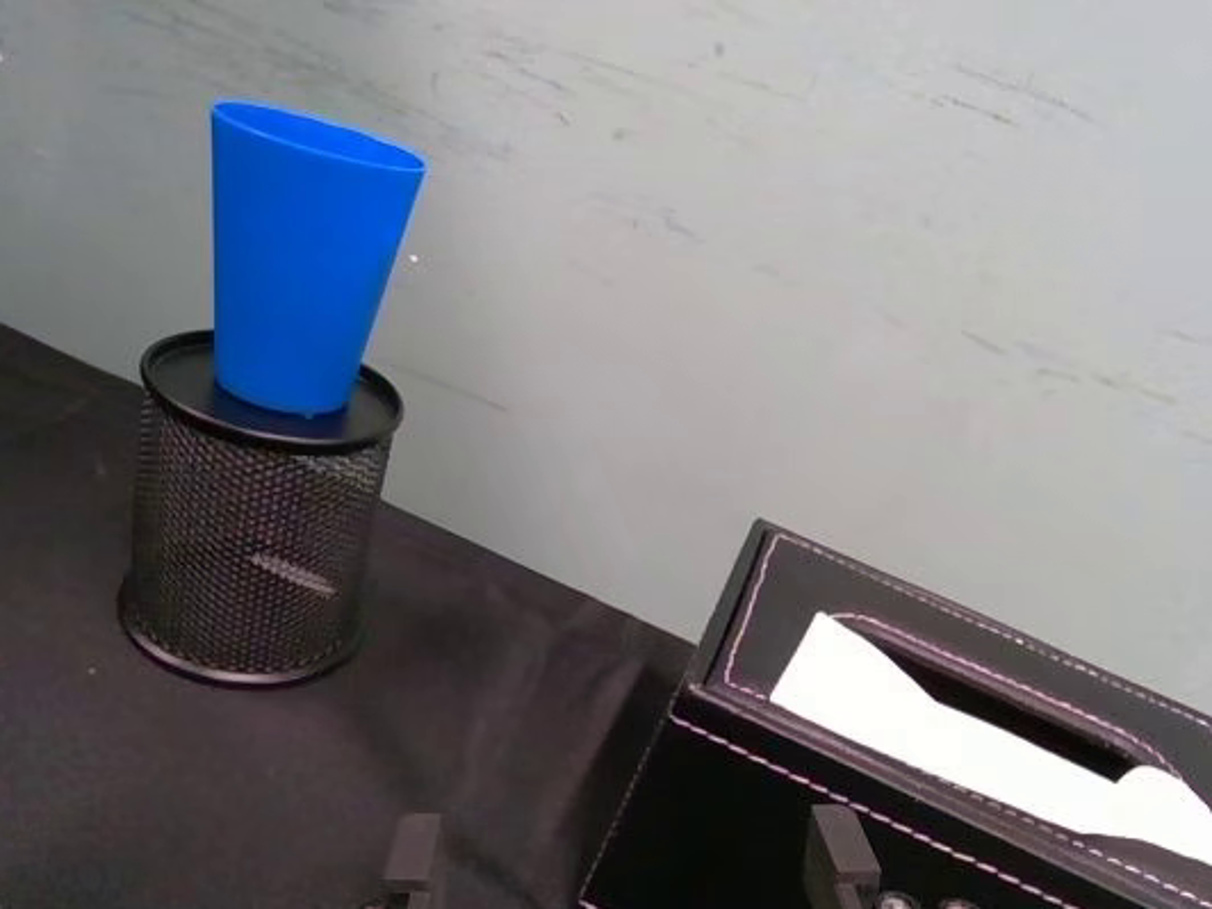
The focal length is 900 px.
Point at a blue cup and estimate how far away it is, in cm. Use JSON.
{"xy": [315, 194], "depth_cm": 24.6}
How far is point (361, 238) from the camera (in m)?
0.258
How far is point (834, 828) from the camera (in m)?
0.153
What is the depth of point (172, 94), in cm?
72.7
